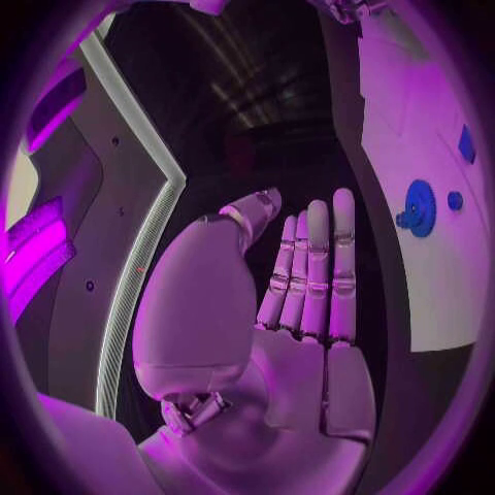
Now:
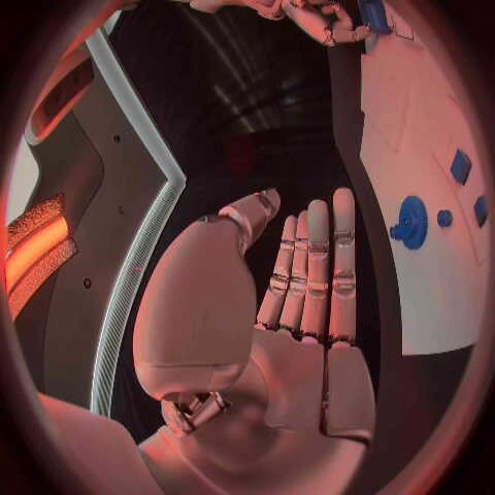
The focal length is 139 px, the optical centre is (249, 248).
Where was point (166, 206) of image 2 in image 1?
[166, 207]
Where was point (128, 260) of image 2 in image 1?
[130, 262]
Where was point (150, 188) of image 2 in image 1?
[150, 189]
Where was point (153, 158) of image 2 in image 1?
[152, 159]
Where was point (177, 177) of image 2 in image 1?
[177, 177]
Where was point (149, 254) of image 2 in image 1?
[150, 254]
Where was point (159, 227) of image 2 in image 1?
[160, 228]
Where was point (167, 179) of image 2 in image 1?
[167, 180]
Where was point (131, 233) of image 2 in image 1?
[132, 235]
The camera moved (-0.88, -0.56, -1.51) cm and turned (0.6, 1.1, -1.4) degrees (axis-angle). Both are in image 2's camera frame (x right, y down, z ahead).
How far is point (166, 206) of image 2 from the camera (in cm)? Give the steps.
Match in image 1: (166, 207)
Lens distortion: too large to triangulate
Depth ≈ 153.6 cm
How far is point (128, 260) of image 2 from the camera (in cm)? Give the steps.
Match in image 1: (130, 262)
Lens distortion: too large to triangulate
Depth ≈ 123.6 cm
